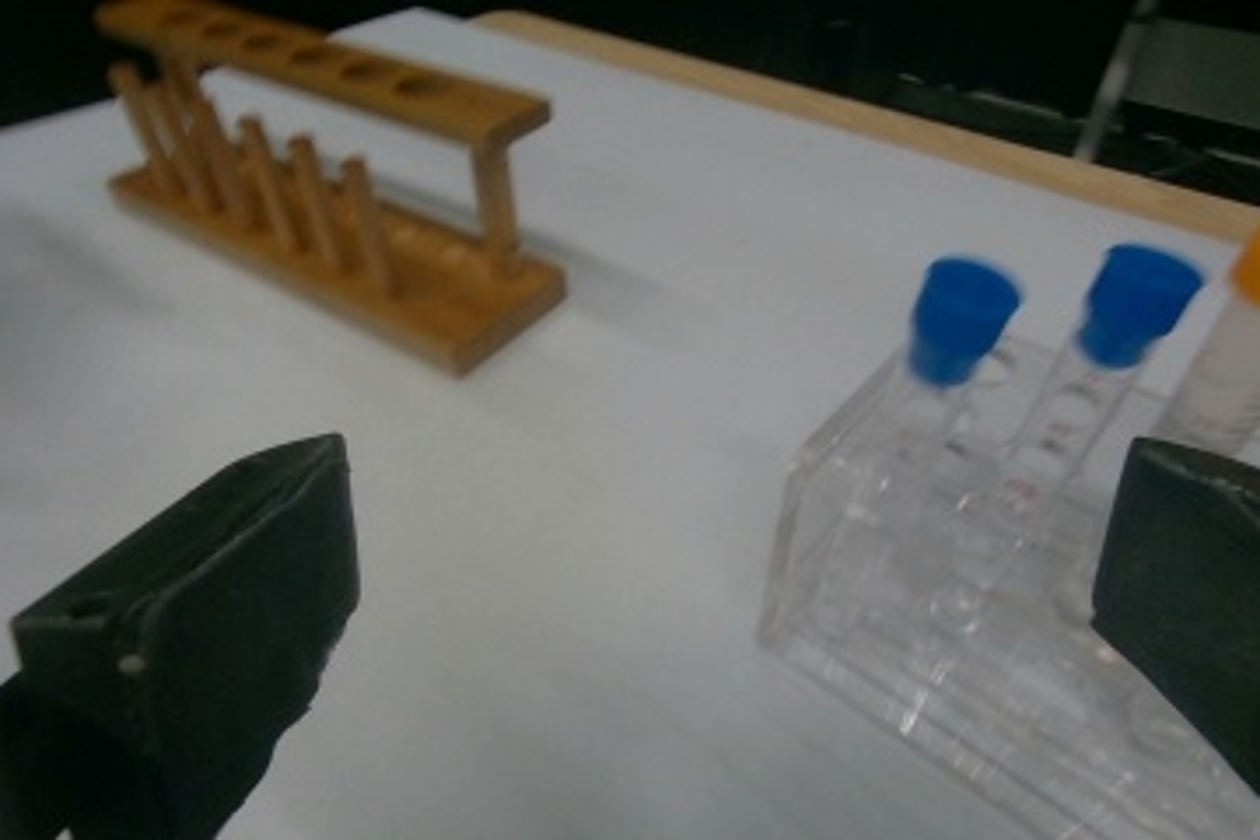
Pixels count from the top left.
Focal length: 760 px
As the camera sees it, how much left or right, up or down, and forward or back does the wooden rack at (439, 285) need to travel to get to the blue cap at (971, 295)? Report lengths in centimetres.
right by 13.9, down by 3.4, back by 18.3
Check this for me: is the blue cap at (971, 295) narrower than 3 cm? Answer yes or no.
Yes
